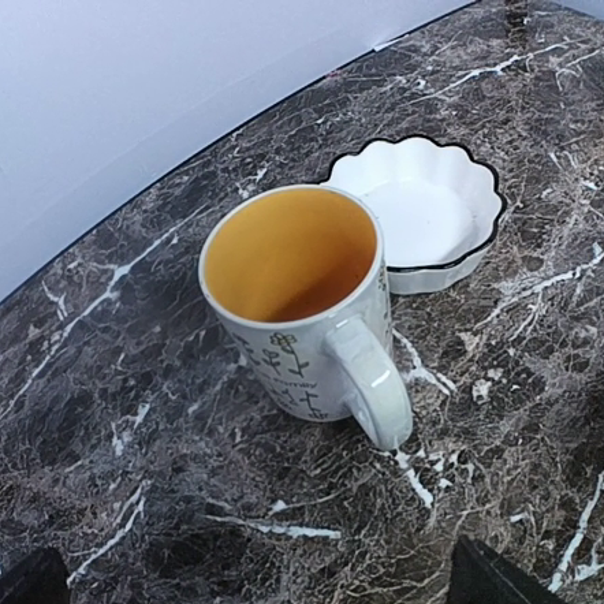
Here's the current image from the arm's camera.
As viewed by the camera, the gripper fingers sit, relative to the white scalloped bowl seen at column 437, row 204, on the left.
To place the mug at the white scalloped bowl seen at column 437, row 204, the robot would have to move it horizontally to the right in the image.
